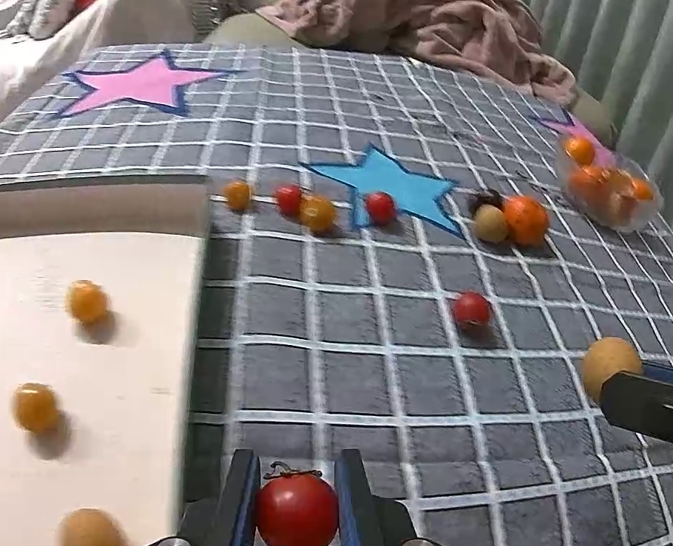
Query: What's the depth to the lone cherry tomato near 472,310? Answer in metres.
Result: Approx. 0.249 m.
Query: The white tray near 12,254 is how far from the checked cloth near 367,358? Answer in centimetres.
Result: Approx. 22.9 cm.
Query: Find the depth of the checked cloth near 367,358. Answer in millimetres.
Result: Approx. 229 mm.
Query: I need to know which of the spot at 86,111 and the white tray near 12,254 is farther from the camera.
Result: The spot at 86,111.
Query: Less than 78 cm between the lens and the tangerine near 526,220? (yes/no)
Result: Yes.
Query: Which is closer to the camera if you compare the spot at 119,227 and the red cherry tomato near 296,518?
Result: The red cherry tomato near 296,518.
